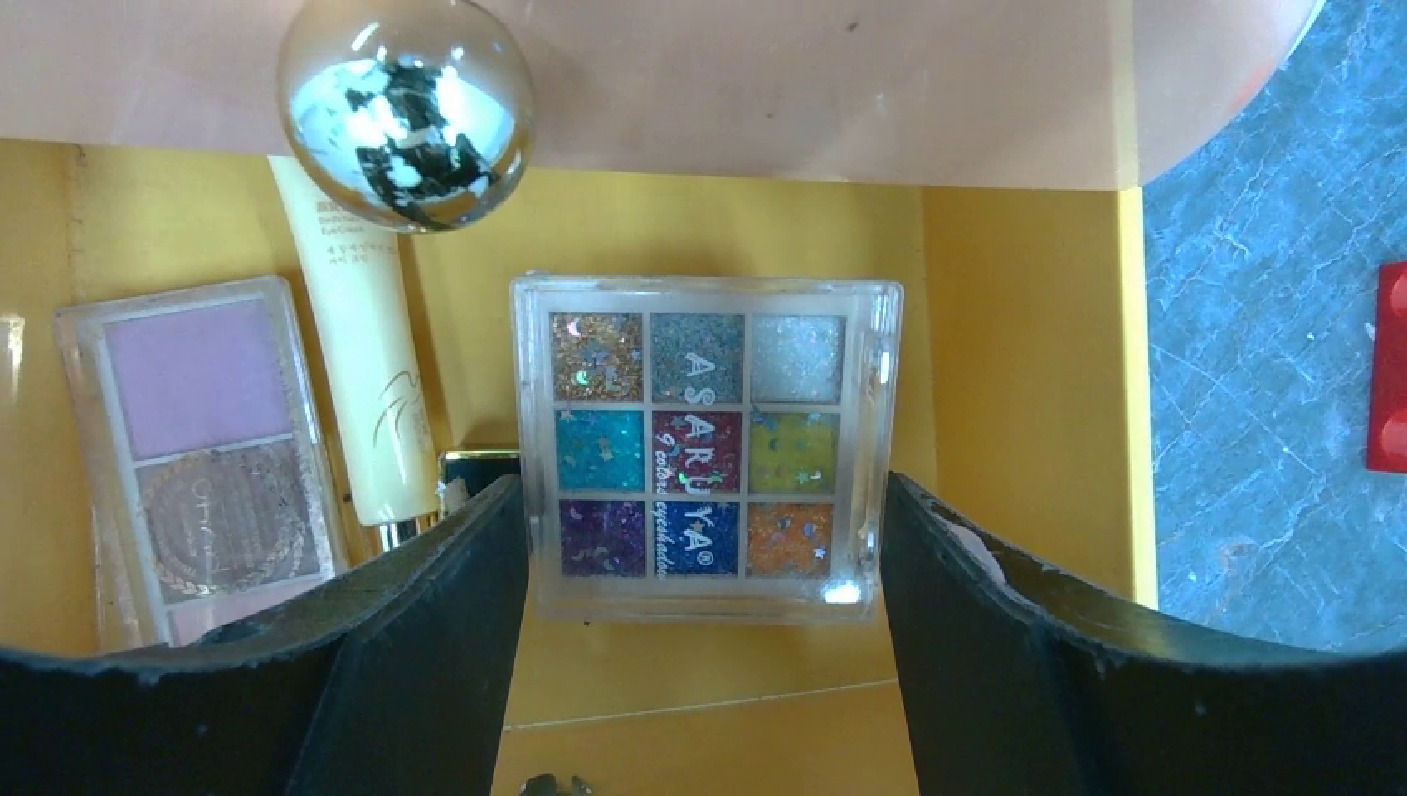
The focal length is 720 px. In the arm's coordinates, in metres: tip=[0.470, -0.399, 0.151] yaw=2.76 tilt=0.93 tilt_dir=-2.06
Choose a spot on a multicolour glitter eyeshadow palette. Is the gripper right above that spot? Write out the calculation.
Multicolour glitter eyeshadow palette: pixel (705, 385)
Spot straight below the gripper: (705, 489)
Gap right in the image ≈ -0.003 m
Gap up in the image ≈ 0.020 m
Image right, in the arm's axes = (cos(yaw), sin(yaw)) = (cos(2.76), sin(2.76)) = (-0.928, 0.372)
Image up, in the arm's axes = (-sin(yaw), cos(yaw)) = (-0.372, -0.928)
Move = gap right × image right + gap up × image up = -0.003 × (-0.928, 0.372) + 0.020 × (-0.372, -0.928) = (-0.005, -0.020) m
New position = tip + move = (0.470, -0.399) + (-0.005, -0.020) = (0.465, -0.419) m
Distance to move = √((-0.005)² + (-0.020)²) = 0.021 m
Lined up (within 0.02 m)? 0.021 ≥ 0.02, so no
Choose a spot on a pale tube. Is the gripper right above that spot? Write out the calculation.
Pale tube: pixel (349, 252)
Spot straight below the gripper: (705, 489)
Gap right in the image ≈ -0.076 m
Gap up in the image ≈ 0.052 m
Image right, in the arm's axes = (cos(yaw), sin(yaw)) = (cos(2.76), sin(2.76)) = (-0.928, 0.372)
Image up, in the arm's axes = (-sin(yaw), cos(yaw)) = (-0.372, -0.928)
Move = gap right × image right + gap up × image up = -0.076 × (-0.928, 0.372) + 0.052 × (-0.372, -0.928) = (0.051, -0.077) m
New position = tip + move = (0.470, -0.399) + (0.051, -0.077) = (0.521, -0.476) m
Distance to move = √(0.051² + (-0.077)²) = 0.092 m
Lined up (within 0.02 m)? 0.092 ≥ 0.02, so no
